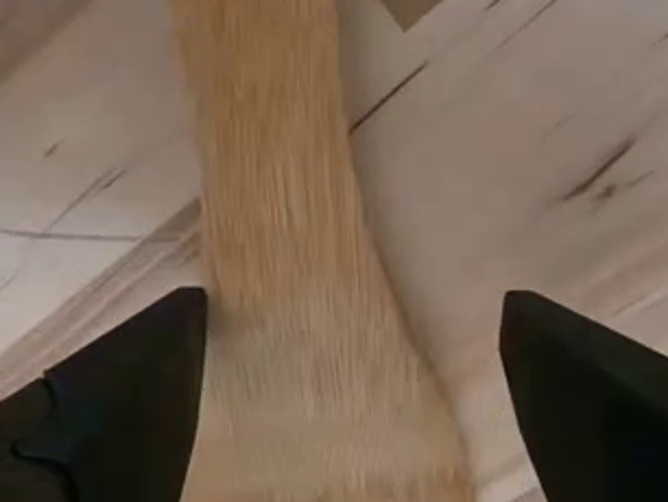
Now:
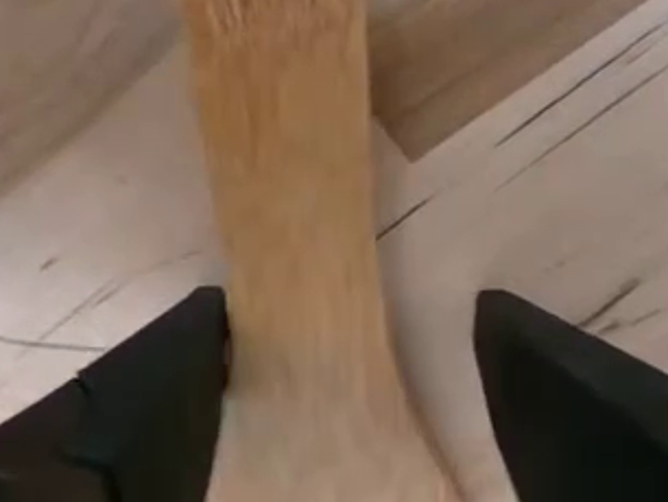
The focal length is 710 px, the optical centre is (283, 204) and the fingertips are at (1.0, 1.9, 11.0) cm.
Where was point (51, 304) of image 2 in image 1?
[55, 193]
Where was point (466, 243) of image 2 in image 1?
[459, 112]
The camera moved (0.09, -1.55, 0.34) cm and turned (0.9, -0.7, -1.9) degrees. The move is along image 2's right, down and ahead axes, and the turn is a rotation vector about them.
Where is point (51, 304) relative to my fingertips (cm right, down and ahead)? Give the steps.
Same point in image 1: (55, 193)
Lens distortion: small
Without the rotation = (55, 193) rotated by (-0.9, 0.7, 1.9) degrees = (65, 197)
Shift in y = 197 - 304 = -107 px
Pixels from centre = 197 - 204 = -7 px
Depth = (focal length * move down - pixels from centre * move ahead) / shift = (710 * (-1.55) - (-7) * 0.34) / (-107) = (-1100.5 - (-2.38)) / (-107) = -1098.12 / (-107) = 10.3 cm
Right of the camera = (x - centre x) * depth / focal length = (51 - 283) * 10.3 / 710 = -3.4 cm
Down from the camera = (y - centre y) * depth / focal length = (304 - 204) * 10.3 / 710 = 1.5 cm
Offset = (right, down, depth) - fingertips = (-3.4, 1.5, 10.3) - (1.0, 1.9, 11.0) = (-4.4, -0.4, -0.7) cm
Between the fingers? maybe
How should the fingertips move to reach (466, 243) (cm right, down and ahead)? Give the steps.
Same point in image 1: (459, 112)
Lens distortion: small
Without the rotation = (459, 112) rotated by (-0.9, 0.7, 1.9) degrees = (471, 129)
Shift in y = 129 - 243 = -114 px
Pixels from centre = 129 - 204 = -75 px
Depth = (focal length * move down - pixels from centre * move ahead) / shift = (710 * (-1.55) - (-75) * 0.34) / (-114) = (-1100.5 - (-25.5)) / (-114) = -1075 / (-114) = 9.4 cm
Right of the camera = (x - centre x) * depth / focal length = (466 - 283) * 9.4 / 710 = 2.4 cm
Down from the camera = (y - centre y) * depth / focal length = (243 - 204) * 9.4 / 710 = 0.5 cm
Offset = (right, down, depth) - fingertips = (2.4, 0.5, 9.4) - (1.0, 1.9, 11.0) = (1.4, -1.4, -1.6) cm
Between the fingers? no
